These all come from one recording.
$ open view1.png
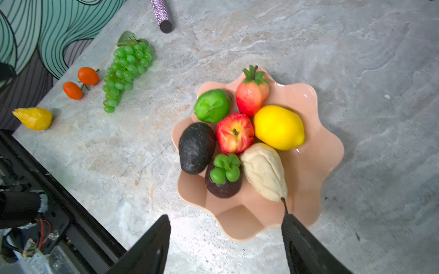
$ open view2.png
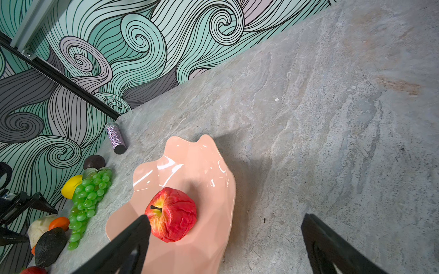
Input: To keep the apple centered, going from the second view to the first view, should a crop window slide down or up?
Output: Up.
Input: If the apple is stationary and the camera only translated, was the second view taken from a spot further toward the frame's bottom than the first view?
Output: No.
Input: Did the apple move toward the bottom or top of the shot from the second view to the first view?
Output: Top.
